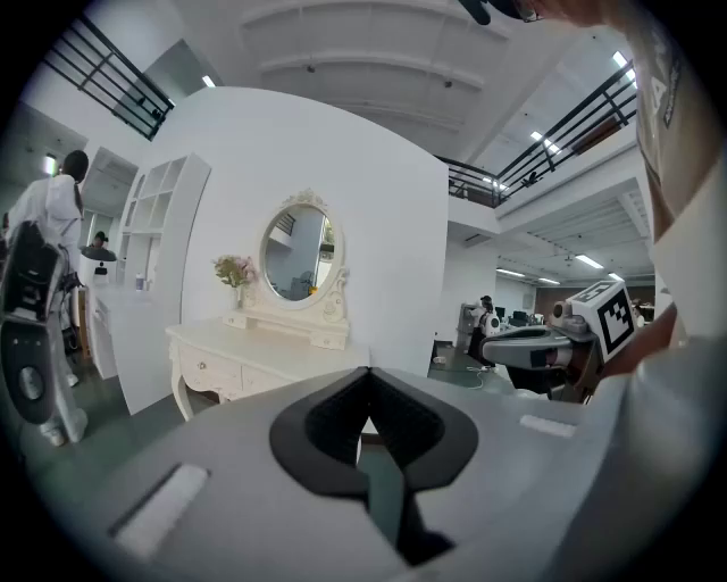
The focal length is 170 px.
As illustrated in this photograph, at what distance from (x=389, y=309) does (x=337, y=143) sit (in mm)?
998

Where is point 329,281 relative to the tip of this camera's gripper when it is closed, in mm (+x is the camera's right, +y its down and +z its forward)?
(-172, -82, 688)

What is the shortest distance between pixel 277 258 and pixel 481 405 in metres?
0.96

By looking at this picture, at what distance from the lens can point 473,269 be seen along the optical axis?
3.34 meters

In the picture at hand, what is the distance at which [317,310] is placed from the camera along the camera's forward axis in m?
0.79

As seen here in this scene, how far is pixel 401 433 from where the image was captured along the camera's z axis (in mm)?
72

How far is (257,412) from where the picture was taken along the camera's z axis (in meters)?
0.05

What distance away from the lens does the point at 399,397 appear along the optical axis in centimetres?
7.6

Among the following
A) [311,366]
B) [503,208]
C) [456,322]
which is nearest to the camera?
[311,366]

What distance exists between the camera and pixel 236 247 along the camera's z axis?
0.84 meters

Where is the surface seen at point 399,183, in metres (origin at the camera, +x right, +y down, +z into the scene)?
(0.184, -0.554, 0.824)

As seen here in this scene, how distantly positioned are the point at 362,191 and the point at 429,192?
1.180 feet

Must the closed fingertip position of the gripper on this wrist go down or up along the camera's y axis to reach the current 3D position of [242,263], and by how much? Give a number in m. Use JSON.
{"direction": "up", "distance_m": 0.172}

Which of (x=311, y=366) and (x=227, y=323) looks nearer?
(x=311, y=366)

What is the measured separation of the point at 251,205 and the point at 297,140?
50.2cm

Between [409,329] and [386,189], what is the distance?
725 millimetres

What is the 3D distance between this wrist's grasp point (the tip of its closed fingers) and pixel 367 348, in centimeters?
74.7

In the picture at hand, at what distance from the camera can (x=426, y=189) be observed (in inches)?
32.38

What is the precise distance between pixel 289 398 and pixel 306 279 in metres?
0.82

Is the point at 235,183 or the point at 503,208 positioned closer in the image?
the point at 235,183

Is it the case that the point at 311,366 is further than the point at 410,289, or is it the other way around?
the point at 410,289

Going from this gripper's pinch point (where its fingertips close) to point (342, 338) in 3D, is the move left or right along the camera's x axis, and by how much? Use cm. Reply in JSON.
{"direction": "left", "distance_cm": 11.0}

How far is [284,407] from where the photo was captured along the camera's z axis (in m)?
0.06

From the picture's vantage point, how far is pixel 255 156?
2.781 ft

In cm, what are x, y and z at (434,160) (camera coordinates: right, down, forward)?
(40.5, -73.7, 82.5)

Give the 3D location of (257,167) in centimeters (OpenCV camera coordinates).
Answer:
(-67.6, -75.4, 84.5)

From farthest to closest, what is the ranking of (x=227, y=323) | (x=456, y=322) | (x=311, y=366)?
1. (x=456, y=322)
2. (x=227, y=323)
3. (x=311, y=366)
